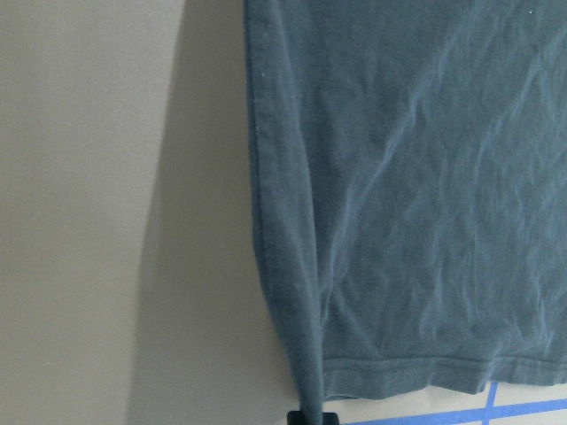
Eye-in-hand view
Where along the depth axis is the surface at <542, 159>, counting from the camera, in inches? Depth: 12.2 in.
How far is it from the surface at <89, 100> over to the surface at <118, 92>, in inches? They're about 0.4 in apart.
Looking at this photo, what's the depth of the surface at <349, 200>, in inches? Roughly 8.7 in.
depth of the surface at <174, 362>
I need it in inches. Estimated at 7.1 in.
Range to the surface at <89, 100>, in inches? About 6.0 in.
